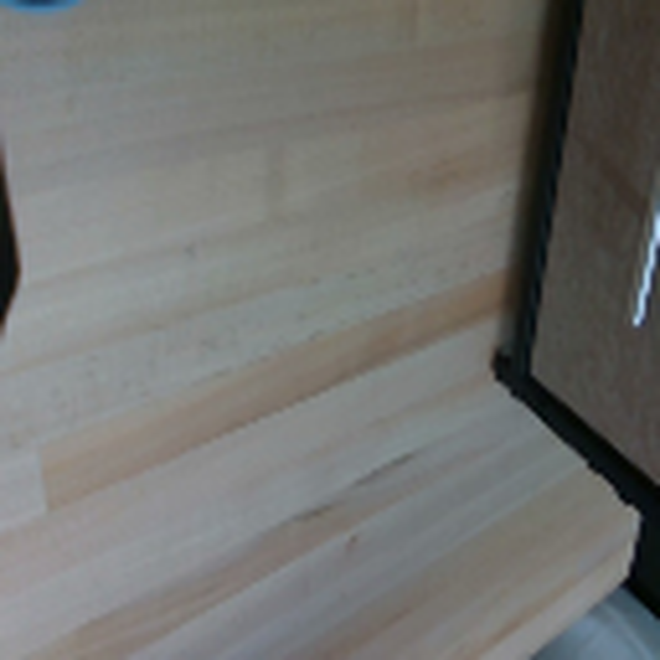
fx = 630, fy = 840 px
The distance between the lens and point (322, 389) is forty-eight centimetres.
Point (327, 636) sits fifty-six centimetres from the camera.
In camera coordinates, point (7, 332) has a depth of thirty-five centimetres.
Point (394, 177) appears at a camera distance of forty-six centimetres.
Relative to the camera, point (600, 569) sits at a depth of eighty centimetres.
